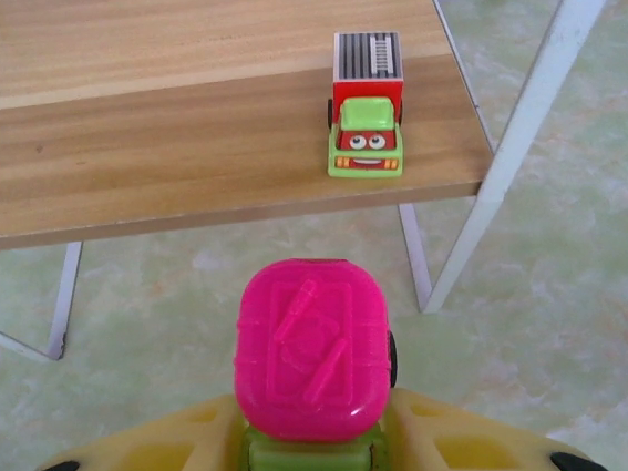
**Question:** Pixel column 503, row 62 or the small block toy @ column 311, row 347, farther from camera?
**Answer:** pixel column 503, row 62

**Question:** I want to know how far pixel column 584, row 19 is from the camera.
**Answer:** about 4.4 inches

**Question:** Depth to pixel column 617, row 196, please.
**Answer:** about 14.1 inches

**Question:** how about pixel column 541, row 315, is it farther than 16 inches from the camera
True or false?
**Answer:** false

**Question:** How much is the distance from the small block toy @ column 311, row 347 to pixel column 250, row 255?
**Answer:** about 11.2 inches

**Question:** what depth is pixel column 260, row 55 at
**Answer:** about 8.9 inches

